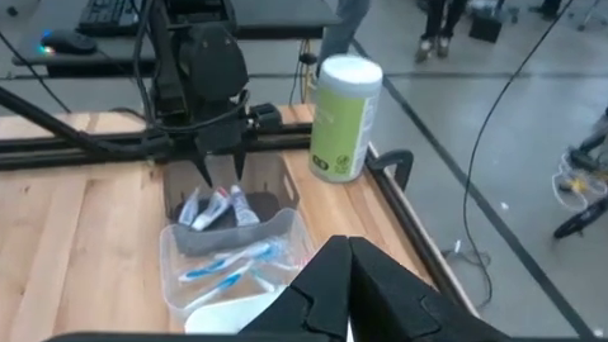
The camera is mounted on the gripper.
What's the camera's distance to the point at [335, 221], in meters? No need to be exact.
0.64 meters
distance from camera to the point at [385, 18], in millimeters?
3481 millimeters
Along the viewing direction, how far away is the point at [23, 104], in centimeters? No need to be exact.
60 centimeters
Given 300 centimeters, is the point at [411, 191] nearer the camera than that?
Yep
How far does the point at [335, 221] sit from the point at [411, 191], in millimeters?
1290 millimeters
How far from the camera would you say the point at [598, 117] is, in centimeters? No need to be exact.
252 centimeters
